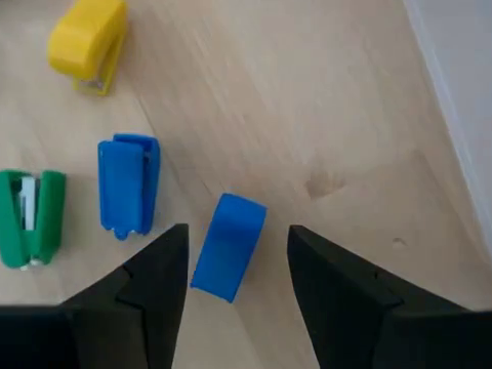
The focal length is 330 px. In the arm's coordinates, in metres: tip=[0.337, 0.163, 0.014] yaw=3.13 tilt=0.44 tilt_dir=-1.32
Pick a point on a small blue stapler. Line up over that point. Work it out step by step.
Small blue stapler: pixel (229, 245)
Spot straight below the gripper: (244, 239)
Offset right in the image ≈ -0.005 m
Offset up in the image ≈ -0.002 m
Image right, in the arm's axes = (cos(yaw), sin(yaw)) = (cos(3.13), sin(3.13)) = (-1.000, 0.012)
Image up, in the arm's axes = (-sin(yaw), cos(yaw)) = (-0.012, -1.000)
Move = offset right × image right + offset up × image up = -0.005 × (-1.000, 0.012) + (-0.002) × (-0.012, -1.000) = (0.005, 0.002) m
New position = tip + move = (0.337, 0.163) + (0.005, 0.002) = (0.342, 0.165) m
Length of the move = √(0.005² + 0.002²) = 0.005 m
Lined up to begin with (within 0.02 m)? 0.005 < 0.02, so yes
